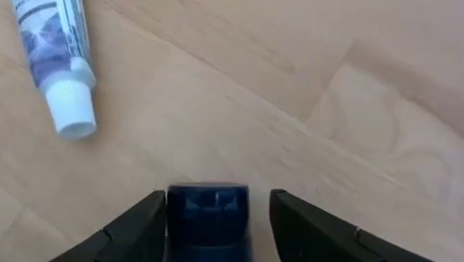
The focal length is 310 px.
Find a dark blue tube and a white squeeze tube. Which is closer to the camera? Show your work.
Dark blue tube: at (207, 239), depth ~ 9.7 cm
White squeeze tube: at (56, 40), depth ~ 12.3 cm
Depths: 9.7 < 12.3
Answer: dark blue tube
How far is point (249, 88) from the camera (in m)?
0.13
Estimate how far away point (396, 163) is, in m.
0.12
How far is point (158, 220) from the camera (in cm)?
8.9
